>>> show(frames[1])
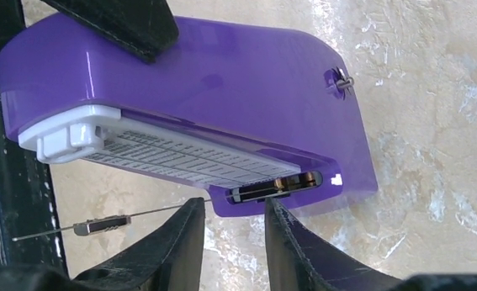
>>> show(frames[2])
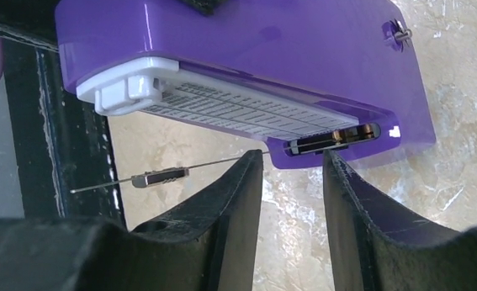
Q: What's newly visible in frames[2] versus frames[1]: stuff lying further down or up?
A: Down
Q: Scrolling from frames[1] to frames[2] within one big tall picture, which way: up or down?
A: Down
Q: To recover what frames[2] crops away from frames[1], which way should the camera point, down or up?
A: Up
